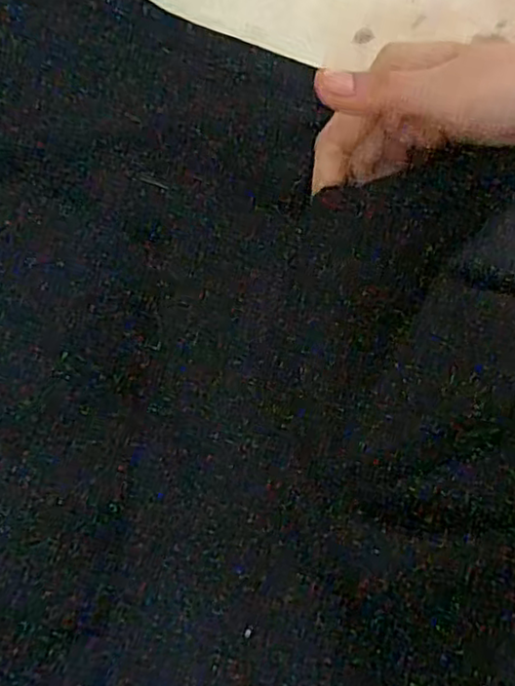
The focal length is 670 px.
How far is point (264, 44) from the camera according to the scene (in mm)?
355

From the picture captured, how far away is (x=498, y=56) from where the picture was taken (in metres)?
0.265

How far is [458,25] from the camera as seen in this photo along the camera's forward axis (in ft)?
1.168

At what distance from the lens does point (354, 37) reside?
355 millimetres

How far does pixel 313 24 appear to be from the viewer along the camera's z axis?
35.7 centimetres

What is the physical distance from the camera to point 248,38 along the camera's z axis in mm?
357

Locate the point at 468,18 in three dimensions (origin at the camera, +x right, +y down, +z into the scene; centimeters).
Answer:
(12.0, -18.4, 35.7)

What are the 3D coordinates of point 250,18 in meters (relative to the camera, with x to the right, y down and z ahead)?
(-0.003, -0.182, 0.359)

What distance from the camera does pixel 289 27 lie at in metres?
0.357

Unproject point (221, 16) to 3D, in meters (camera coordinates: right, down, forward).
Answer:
(-0.019, -0.183, 0.360)

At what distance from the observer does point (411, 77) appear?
0.255 m

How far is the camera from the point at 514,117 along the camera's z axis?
262mm
